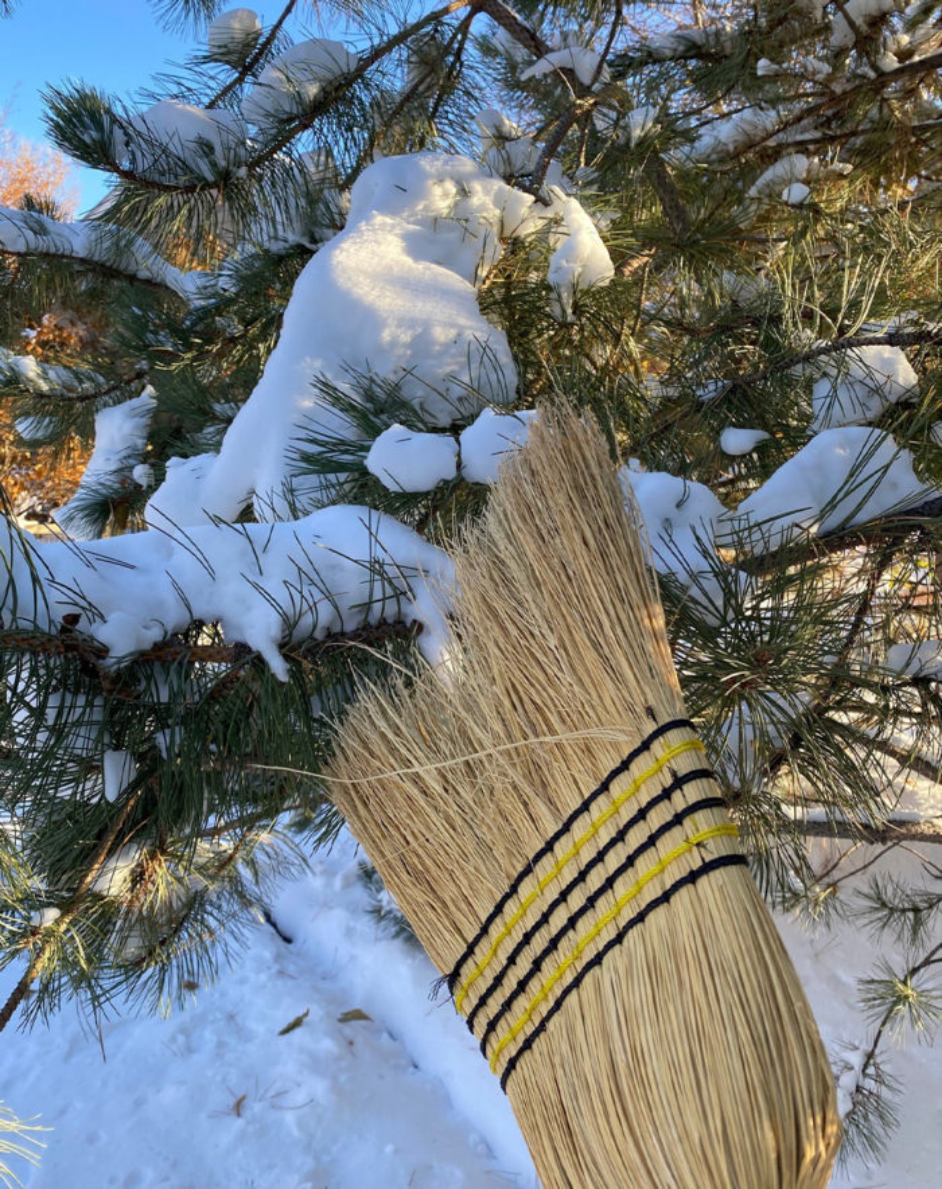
Q: The black stitching on broom located at (560, 834) closer than 36 centimetres to the lens?
A) Yes B) No
A: B
Q: Quick one: depth of the broom stitching row located at (571, 856)?
A) 64.1 centimetres B) 13.1 centimetres C) 22.2 centimetres D) 37.7 centimetres
A: A
Q: Which is at less depth: the clump of snow on branch located at (392, 319) or point (516, 974)?
A) the clump of snow on branch located at (392, 319) B) point (516, 974)
A: B
Q: Depth of point (417, 293) from the viewer?
A) 28.0 centimetres B) 54.6 centimetres C) 14.4 centimetres D) 106.3 centimetres
A: D
Q: Give me the range from the camera to point (522, 818).
A) 43.7 centimetres B) 67.1 centimetres
A: B
Q: Is point (691, 651) more distant from the camera than 100 centimetres?
A) No B) Yes
A: A
Q: How much distance lies between the broom stitching row located at (571, 856) and the black stitching on broom located at (560, 834), point to point?
A) 3.2 centimetres B) 1.6 centimetres
A: B
Q: If I drew a straight line from the clump of snow on branch located at (392, 319) to point (417, 293), how long would it be?
A) 9.7 centimetres B) 37.9 centimetres C) 4.9 centimetres D) 19.2 centimetres
A: C
